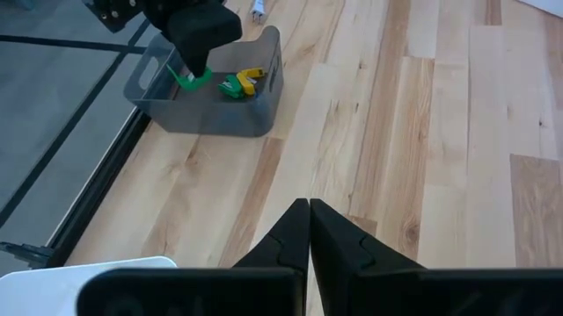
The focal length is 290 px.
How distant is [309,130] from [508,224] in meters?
0.245

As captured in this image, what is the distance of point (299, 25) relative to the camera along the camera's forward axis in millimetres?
503

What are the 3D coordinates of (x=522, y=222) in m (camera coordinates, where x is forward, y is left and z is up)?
(0.288, -0.244, -0.063)

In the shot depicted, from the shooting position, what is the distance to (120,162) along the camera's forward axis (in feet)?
1.347

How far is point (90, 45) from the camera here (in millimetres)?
2148

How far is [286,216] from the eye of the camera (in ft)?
0.288

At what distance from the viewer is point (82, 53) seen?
211.2 cm

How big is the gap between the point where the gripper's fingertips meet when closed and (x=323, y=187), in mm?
239

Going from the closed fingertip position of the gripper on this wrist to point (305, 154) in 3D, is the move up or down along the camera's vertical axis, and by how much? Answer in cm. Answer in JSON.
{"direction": "up", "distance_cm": 2.7}

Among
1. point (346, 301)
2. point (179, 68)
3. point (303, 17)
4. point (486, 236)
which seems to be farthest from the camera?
point (303, 17)

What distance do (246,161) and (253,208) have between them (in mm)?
67

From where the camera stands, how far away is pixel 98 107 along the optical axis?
5.833ft

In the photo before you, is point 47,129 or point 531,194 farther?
point 47,129

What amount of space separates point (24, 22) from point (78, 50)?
35.27 inches

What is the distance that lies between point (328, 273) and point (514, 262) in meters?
0.295

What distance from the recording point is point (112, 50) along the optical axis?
206.6 cm

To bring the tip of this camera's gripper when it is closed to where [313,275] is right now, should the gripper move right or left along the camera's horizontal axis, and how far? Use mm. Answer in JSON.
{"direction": "right", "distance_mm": 22}

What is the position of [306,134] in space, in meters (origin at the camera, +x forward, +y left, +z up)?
(0.387, -0.031, 0.035)

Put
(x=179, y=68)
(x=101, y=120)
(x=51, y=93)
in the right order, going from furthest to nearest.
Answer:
1. (x=51, y=93)
2. (x=101, y=120)
3. (x=179, y=68)

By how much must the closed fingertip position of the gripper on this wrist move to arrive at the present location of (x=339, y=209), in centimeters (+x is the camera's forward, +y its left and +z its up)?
(21.9, -5.5, -3.7)

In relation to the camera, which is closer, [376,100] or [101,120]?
[376,100]

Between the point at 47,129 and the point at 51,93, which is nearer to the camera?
the point at 47,129

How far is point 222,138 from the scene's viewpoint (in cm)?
40.9

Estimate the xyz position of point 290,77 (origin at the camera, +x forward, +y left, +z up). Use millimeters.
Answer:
(444, -12, 130)

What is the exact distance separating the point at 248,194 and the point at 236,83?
0.575 feet

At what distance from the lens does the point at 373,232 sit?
309 millimetres

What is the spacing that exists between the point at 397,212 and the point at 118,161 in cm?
38.0
